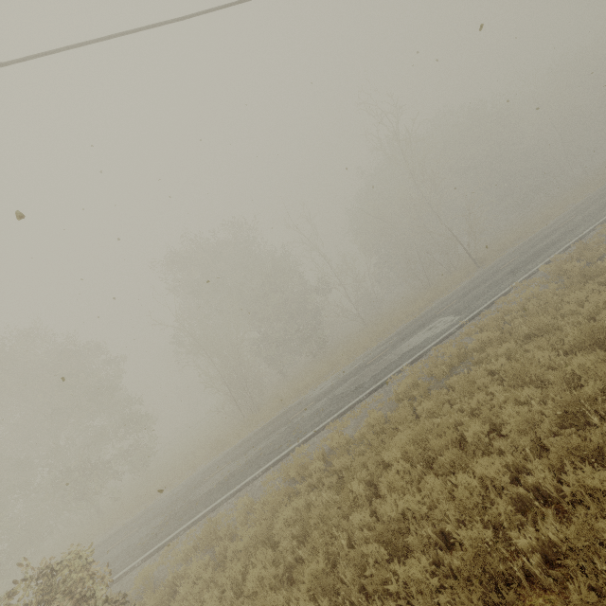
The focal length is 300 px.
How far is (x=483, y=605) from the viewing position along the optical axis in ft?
10.7

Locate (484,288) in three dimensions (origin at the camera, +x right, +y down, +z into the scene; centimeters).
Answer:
(965, -78, 1612)

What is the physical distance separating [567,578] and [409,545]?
1940mm

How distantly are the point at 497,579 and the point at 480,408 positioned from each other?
4.10 metres

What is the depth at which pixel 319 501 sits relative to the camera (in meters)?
7.37

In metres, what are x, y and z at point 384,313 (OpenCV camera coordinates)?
(8.75, 1.16, 32.38)

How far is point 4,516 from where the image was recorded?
19.3 m

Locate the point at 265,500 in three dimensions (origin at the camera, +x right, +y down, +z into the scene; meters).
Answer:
(-1.10, 5.80, 8.91)

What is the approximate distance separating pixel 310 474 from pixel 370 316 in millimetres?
29424

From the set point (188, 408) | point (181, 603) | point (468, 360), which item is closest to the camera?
point (181, 603)

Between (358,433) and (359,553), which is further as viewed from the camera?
(358,433)

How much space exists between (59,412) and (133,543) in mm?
13191

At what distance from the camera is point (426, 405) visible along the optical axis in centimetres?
814

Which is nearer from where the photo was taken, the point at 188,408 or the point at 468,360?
the point at 468,360

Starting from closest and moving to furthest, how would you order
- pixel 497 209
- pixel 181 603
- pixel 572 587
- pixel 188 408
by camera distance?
pixel 572 587 < pixel 181 603 < pixel 497 209 < pixel 188 408

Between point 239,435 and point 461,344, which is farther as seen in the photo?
point 239,435

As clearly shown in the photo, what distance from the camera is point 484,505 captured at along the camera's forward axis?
14.3 ft

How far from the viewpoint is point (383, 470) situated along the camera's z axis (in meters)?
7.11

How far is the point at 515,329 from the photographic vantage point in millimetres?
9461
